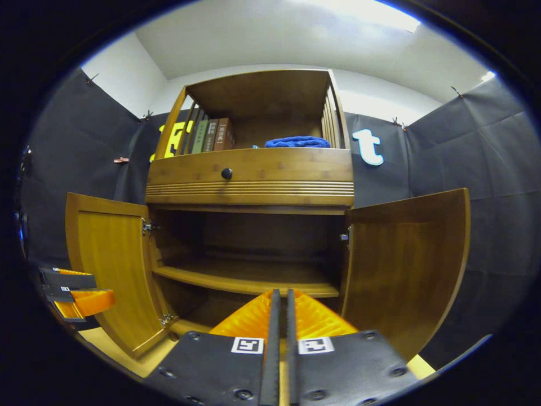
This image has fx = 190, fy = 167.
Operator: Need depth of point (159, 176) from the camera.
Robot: 42.9 centimetres
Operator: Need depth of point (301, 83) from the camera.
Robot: 55.7 centimetres
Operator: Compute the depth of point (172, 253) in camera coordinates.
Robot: 53.4 centimetres
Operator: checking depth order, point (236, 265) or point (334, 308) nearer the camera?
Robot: point (334, 308)
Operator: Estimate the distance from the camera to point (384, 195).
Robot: 92.8 centimetres
